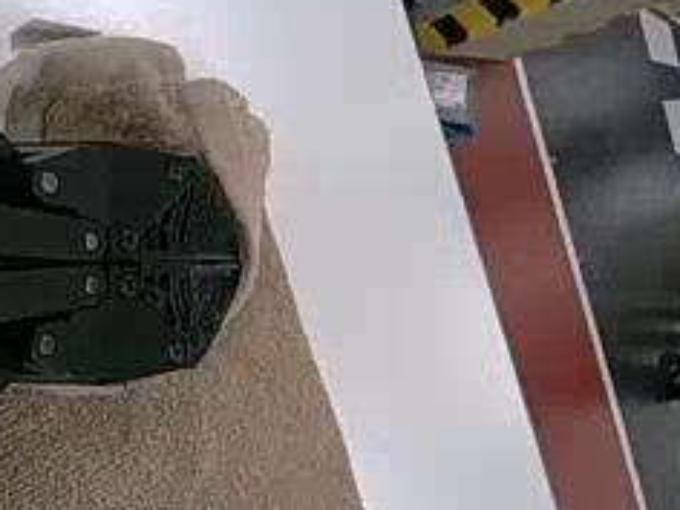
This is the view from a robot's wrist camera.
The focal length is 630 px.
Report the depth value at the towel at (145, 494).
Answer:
Roughly 0.21 m
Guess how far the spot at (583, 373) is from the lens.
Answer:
Roughly 2.70 m
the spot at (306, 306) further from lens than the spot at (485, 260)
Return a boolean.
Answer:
False
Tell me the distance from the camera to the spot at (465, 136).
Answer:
Roughly 2.03 m
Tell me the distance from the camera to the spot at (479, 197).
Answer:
Roughly 2.25 m
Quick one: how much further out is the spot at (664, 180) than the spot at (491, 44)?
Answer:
Roughly 2.69 m
